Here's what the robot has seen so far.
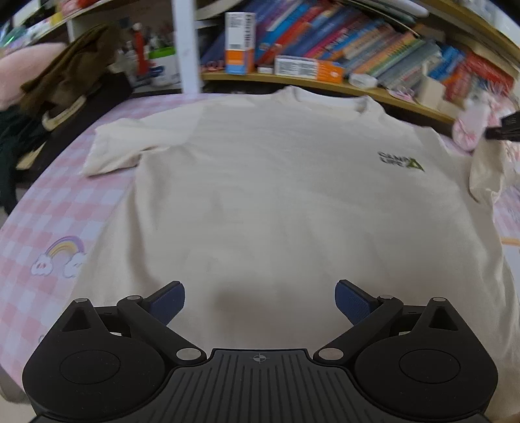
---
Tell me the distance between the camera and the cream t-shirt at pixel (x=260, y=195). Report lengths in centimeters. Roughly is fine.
25 cm

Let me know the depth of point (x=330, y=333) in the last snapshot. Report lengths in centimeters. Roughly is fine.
16 cm

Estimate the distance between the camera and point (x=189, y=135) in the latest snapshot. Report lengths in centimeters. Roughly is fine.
34 cm

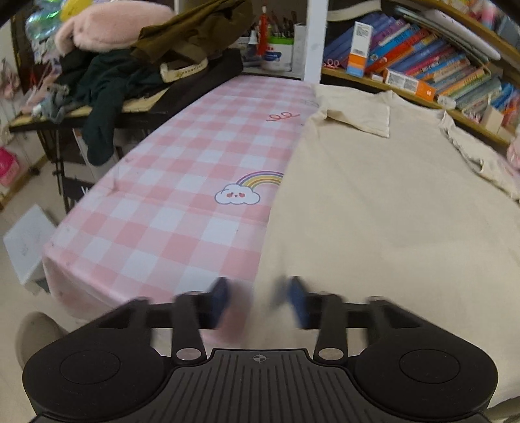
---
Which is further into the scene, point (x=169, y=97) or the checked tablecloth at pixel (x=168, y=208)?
point (x=169, y=97)

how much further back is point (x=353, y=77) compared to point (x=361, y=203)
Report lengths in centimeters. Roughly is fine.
26 cm

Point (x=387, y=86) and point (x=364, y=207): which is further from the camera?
point (x=387, y=86)

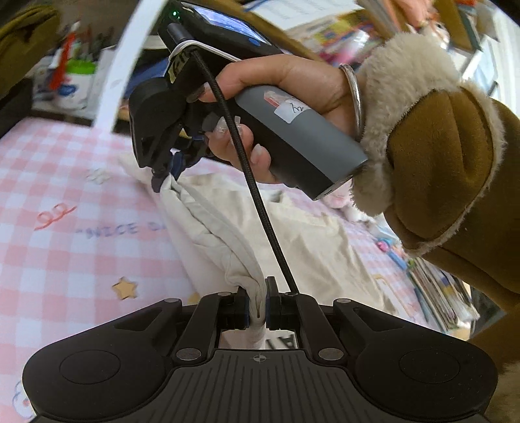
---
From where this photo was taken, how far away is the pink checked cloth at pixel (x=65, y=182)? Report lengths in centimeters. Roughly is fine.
23 cm

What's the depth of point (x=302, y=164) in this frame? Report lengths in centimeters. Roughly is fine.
14 cm

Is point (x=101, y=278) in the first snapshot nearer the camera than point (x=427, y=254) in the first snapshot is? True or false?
true

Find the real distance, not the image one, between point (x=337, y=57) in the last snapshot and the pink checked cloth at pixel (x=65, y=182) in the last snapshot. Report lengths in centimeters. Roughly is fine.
63 cm

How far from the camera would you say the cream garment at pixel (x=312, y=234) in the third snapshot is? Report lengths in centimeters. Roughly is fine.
49 cm

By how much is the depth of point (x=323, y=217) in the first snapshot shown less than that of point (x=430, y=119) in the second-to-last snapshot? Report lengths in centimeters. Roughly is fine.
19 cm

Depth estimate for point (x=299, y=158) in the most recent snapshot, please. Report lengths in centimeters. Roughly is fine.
14 cm

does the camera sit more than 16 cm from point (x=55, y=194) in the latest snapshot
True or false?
true

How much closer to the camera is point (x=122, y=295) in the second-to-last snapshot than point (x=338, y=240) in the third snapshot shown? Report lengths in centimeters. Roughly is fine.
39 cm

